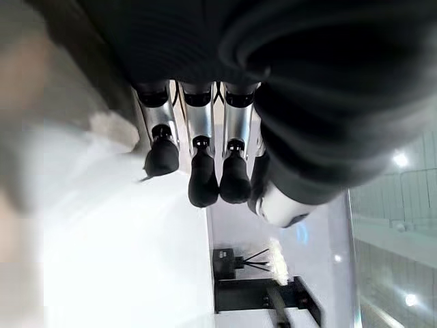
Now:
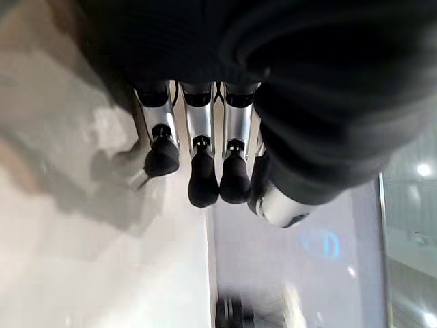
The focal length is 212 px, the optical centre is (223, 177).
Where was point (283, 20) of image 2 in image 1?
on the gripper
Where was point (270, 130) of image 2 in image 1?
on the gripper
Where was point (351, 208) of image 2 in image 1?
hidden
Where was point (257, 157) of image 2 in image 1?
on the gripper
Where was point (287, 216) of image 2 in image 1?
on the gripper
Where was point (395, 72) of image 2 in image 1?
on the gripper
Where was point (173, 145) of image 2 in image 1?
on the gripper
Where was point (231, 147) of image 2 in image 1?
on the gripper
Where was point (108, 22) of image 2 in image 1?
on the gripper
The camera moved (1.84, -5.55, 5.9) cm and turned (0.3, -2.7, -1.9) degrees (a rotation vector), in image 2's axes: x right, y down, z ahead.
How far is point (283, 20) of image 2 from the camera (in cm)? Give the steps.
Match in image 1: it moves with the camera, so can't triangulate
Estimated depth: about 4.5 cm
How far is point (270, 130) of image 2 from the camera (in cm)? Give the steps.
Match in image 1: it moves with the camera, so can't triangulate
Estimated depth: about 7.3 cm
